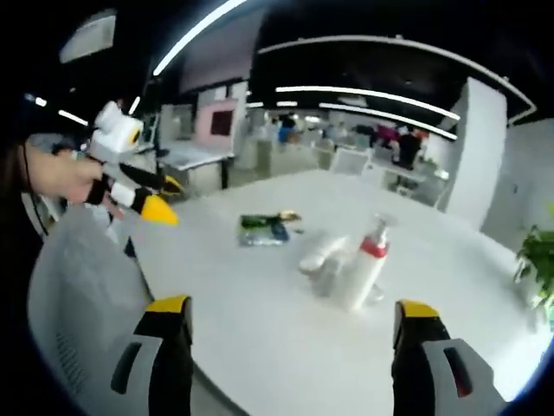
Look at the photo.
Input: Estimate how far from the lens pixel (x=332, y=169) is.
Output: 1.86 metres
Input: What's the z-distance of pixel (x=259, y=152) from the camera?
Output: 3.52 metres
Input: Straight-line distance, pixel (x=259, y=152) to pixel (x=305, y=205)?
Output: 3.20 metres
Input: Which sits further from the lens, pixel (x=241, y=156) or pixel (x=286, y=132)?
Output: pixel (x=241, y=156)
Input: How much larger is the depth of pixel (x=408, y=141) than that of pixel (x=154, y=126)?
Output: 2.13 metres
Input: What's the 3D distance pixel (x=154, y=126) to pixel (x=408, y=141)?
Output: 4.31 metres
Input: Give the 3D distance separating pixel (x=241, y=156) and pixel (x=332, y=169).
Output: 2.52 metres
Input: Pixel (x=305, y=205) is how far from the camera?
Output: 0.65 metres
